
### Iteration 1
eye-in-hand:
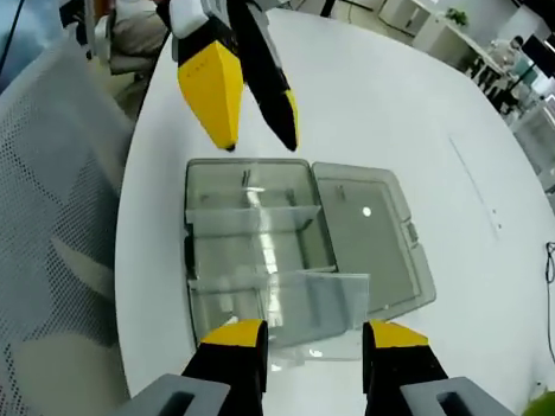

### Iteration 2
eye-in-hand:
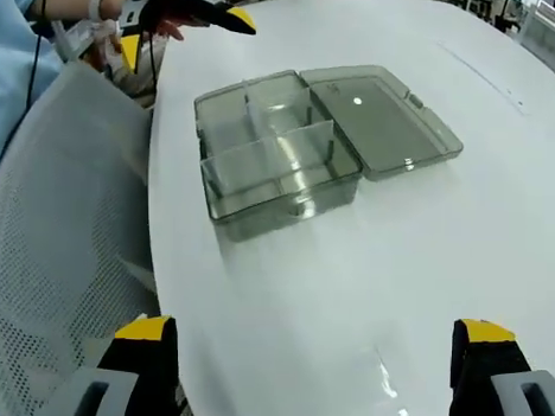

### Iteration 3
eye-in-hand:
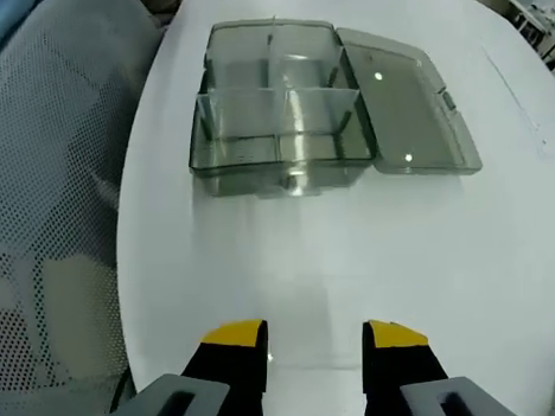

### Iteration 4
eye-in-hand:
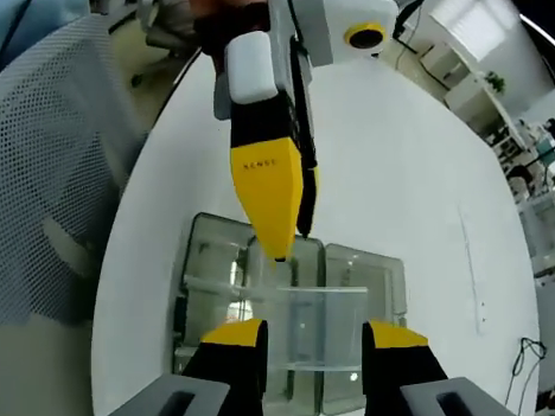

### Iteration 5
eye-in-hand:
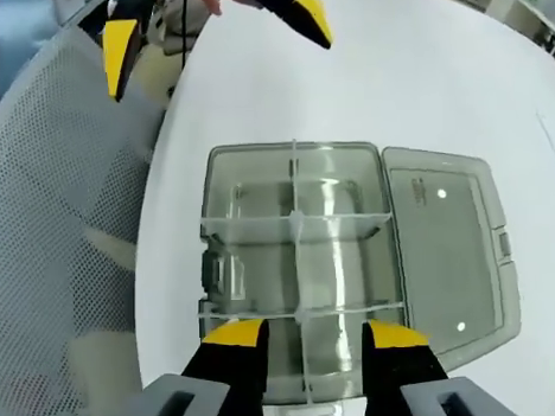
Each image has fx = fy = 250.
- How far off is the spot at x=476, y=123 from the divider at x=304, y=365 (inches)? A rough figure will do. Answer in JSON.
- {"estimate_in": 13}
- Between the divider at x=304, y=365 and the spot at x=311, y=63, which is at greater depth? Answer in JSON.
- {"estimate": "spot at x=311, y=63"}
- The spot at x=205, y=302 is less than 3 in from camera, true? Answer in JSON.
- {"estimate": false}
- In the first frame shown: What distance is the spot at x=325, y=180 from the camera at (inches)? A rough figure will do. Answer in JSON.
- {"estimate_in": 10}
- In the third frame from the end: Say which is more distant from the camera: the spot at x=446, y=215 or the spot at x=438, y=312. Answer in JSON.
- {"estimate": "spot at x=446, y=215"}
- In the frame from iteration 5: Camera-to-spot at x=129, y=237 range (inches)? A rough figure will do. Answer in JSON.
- {"estimate_in": 9}
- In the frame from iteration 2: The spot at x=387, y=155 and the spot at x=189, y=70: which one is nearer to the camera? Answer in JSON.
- {"estimate": "spot at x=387, y=155"}
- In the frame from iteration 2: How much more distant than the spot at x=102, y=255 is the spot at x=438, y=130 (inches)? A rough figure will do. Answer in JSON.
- {"estimate_in": 1}
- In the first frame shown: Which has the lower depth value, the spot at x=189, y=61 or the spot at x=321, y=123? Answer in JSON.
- {"estimate": "spot at x=189, y=61"}
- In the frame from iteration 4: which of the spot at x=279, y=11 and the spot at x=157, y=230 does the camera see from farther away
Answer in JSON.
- {"estimate": "spot at x=157, y=230"}
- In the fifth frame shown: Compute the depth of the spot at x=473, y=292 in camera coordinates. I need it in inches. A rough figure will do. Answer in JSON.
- {"estimate_in": 6}
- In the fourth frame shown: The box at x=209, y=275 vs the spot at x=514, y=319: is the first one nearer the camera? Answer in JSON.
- {"estimate": true}
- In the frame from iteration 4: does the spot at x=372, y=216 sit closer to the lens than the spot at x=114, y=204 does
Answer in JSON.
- {"estimate": false}
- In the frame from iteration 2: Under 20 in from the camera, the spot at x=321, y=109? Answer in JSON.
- {"estimate": true}
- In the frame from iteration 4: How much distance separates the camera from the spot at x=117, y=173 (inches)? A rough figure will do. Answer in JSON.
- {"estimate_in": 9}
